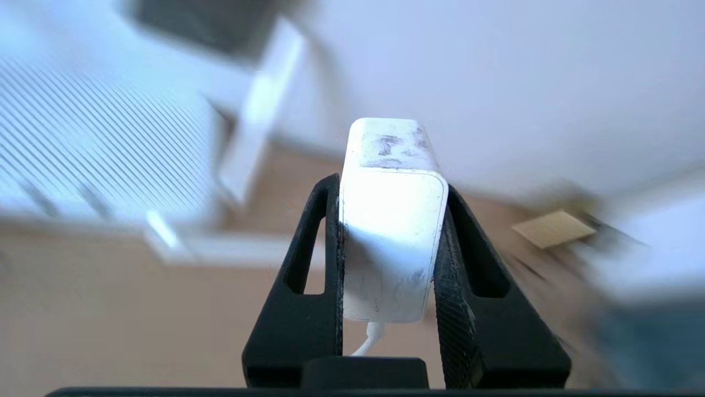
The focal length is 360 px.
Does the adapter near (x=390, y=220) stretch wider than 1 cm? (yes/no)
Yes.
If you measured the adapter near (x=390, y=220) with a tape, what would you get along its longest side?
Roughly 7.0 cm.
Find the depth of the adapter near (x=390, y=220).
Roughly 10.1 cm.
